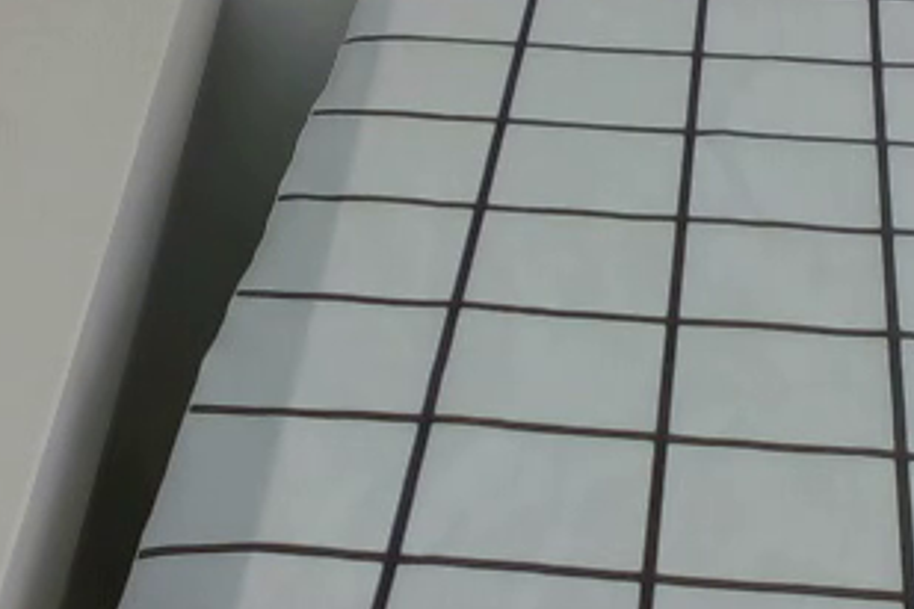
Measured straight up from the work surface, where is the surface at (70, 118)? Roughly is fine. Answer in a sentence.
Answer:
It's 0.00 m up.
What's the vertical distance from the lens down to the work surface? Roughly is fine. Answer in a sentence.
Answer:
The camera is at 0.25 m.
